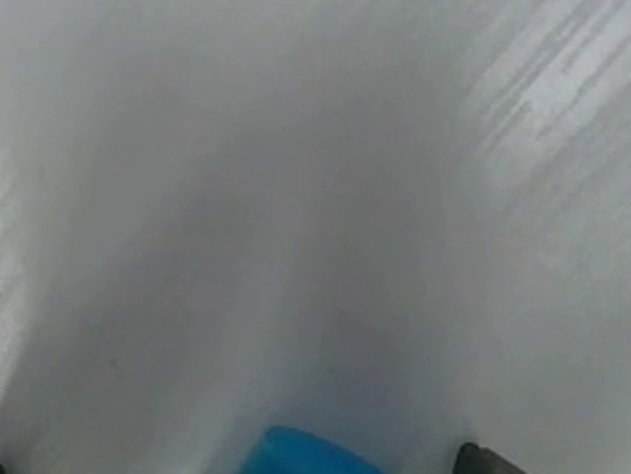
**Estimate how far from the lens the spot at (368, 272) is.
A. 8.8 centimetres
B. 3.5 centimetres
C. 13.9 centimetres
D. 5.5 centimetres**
C.

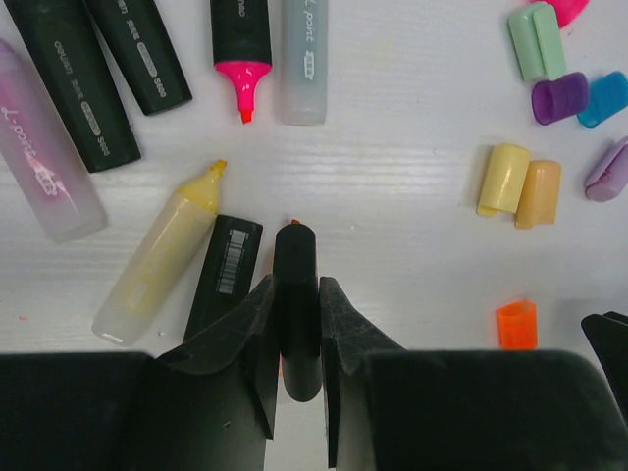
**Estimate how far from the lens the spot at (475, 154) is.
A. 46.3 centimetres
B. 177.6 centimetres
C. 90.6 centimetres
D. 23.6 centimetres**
D.

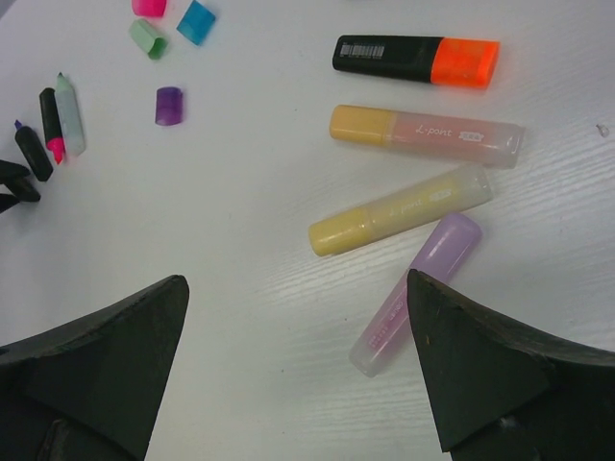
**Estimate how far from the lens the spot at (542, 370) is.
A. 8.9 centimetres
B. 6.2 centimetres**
B.

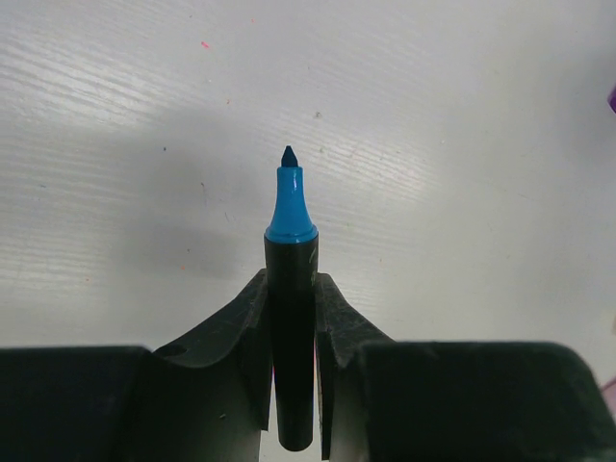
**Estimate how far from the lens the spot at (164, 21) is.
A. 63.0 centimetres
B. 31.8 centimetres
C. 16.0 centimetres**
C.

